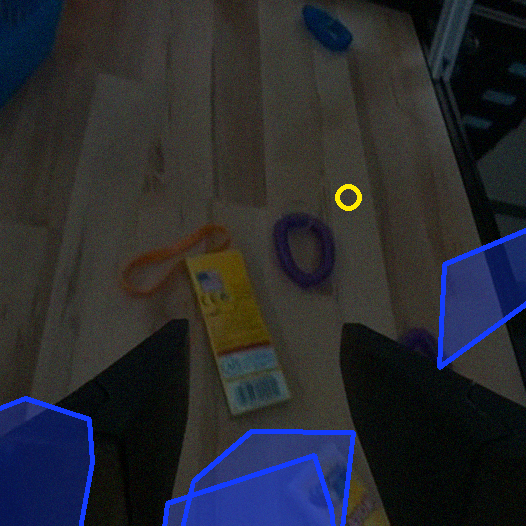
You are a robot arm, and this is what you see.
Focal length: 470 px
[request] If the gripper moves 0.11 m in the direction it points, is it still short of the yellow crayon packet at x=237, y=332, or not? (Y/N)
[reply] Y
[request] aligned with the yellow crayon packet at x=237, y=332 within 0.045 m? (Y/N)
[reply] N
